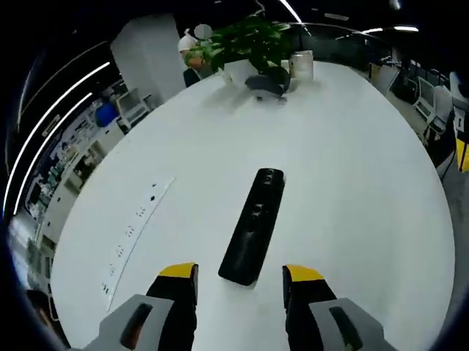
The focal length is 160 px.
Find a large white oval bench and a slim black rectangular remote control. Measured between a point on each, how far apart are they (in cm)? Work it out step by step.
Large white oval bench: at (352, 190), depth ≈ 17.9 cm
Slim black rectangular remote control: at (253, 226), depth ≈ 17.2 cm
Gap in the image plane ≈ 14.7 cm
Depth gap = 17.9 - 17.2 = 0.7 cm
Straight-line distance = sqrt(gap in the image plane^2 + depth gap^2) = sqrt(14.7^2 + 0.7^2) = 14.7 cm
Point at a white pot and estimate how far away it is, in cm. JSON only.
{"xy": [239, 72], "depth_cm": 41.7}
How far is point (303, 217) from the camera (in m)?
0.176
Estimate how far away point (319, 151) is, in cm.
23.6
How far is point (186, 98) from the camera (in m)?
0.642
